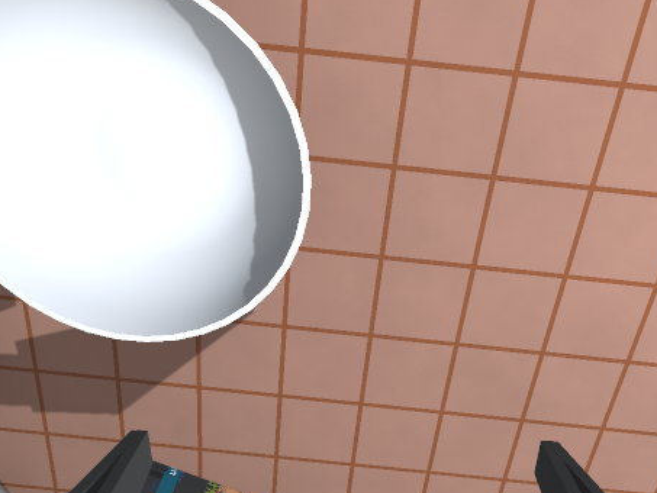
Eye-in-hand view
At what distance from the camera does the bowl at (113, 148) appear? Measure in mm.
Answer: 250 mm
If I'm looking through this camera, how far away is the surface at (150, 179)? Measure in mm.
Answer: 255 mm
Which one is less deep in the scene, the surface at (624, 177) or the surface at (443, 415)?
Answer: the surface at (624, 177)
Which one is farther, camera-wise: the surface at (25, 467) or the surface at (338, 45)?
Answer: the surface at (25, 467)
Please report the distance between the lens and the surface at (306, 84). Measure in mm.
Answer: 237 mm
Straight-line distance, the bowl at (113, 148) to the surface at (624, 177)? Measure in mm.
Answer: 241 mm
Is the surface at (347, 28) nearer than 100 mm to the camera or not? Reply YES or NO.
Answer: NO
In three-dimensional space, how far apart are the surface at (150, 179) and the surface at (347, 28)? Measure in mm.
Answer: 116 mm
